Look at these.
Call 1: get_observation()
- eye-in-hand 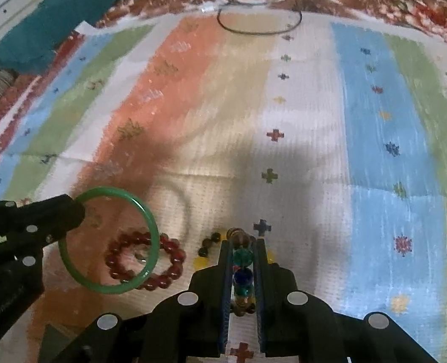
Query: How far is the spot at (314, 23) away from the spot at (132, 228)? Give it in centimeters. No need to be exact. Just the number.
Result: 48
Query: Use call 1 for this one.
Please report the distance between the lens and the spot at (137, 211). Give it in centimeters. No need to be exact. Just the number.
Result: 26
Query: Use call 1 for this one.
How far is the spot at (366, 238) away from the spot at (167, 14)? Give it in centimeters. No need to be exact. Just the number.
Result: 62
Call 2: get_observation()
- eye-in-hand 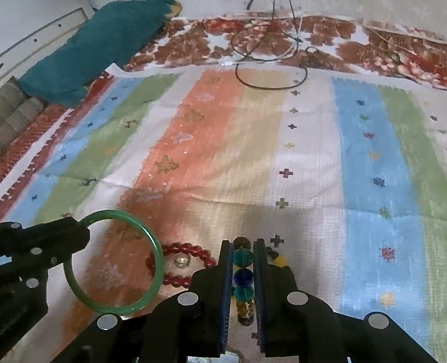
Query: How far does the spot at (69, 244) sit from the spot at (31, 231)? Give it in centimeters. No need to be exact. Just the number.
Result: 3
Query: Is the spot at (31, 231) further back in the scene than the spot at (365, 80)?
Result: nope
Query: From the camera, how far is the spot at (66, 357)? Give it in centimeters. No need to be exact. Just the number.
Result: 5
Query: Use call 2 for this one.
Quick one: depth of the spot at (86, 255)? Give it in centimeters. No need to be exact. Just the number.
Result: 31
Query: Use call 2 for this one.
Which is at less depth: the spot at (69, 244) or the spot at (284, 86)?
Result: spot at (69, 244)
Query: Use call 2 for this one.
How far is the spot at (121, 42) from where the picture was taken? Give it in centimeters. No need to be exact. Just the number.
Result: 74
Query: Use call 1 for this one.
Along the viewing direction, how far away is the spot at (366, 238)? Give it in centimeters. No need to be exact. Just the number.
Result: 21
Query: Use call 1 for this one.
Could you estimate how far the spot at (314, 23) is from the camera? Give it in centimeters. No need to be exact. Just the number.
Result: 42
